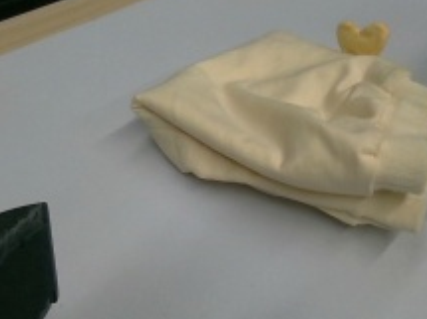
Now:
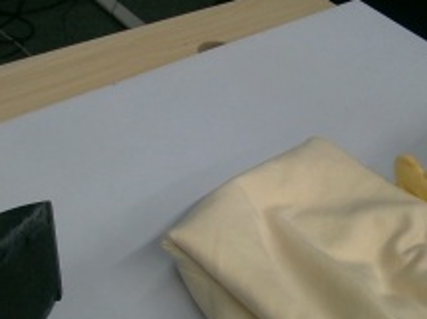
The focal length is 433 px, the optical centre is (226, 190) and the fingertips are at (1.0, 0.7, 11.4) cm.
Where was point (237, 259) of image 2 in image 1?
[191, 106]
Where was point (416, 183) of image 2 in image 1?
[354, 42]
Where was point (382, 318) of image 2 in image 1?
[309, 123]
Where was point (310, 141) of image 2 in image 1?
[268, 34]
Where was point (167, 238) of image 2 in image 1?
[136, 101]
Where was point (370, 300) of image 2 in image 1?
[303, 116]
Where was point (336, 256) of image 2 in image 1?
[281, 100]
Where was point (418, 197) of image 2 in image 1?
[357, 54]
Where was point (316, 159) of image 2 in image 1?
[270, 43]
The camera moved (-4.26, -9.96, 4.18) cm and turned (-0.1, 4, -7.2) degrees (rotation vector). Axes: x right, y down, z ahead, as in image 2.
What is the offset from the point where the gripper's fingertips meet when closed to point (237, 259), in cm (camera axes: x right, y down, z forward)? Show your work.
In image 1: (191, 106)
Lens distortion: small
Without the rotation = (191, 106) rotated by (0.1, -4, 7.2) degrees = (171, 99)
Disparity in y = 99 - 259 = -160 px
Pixels from centre = 99 - 190 = -91 px
Depth = (focal length * move down - pixels from centre * move ahead) / disparity = (433 * (-9.96) - (-91) * 4.18) / (-160) = (-4312.68 - (-380.38)) / (-160) = -3932.3 / (-160) = 24.6 cm
Right of the camera = (x - centre x) * depth / focal length = (237 - 226) * 24.6 / 433 = 0.6 cm
Down from the camera = (y - centre y) * depth / focal length = (259 - 190) * 24.6 / 433 = 3.9 cm
From the fingertips = (right, down, depth) - fingertips = (0.6, 3.9, 24.6) - (1.0, 0.7, 11.4) = (-0.4, 3.2, 13.2) cm
Is that point where the fingertips would close? no
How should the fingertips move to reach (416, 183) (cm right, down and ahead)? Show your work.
In image 1: (354, 42)
Lens distortion: small
Without the rotation = (354, 42) rotated by (0.1, -4, 7.2) degrees = (339, 59)
Disparity in y = 59 - 183 = -124 px
Pixels from centre = 59 - 190 = -131 px
Depth = (focal length * move down - pixels from centre * move ahead) / disparity = (433 * (-9.96) - (-131) * 4.18) / (-124) = (-4312.68 - (-547.58)) / (-124) = -3765.1 / (-124) = 30.4 cm
Right of the camera = (x - centre x) * depth / focal length = (416 - 226) * 30.4 / 433 = 13.3 cm
Down from the camera = (y - centre y) * depth / focal length = (183 - 190) * 30.4 / 433 = -0.5 cm
From the fingertips = (right, down, depth) - fingertips = (13.3, -0.5, 30.4) - (1.0, 0.7, 11.4) = (12.3, -1.2, 19.0) cm
Is that point where the fingertips would close? no
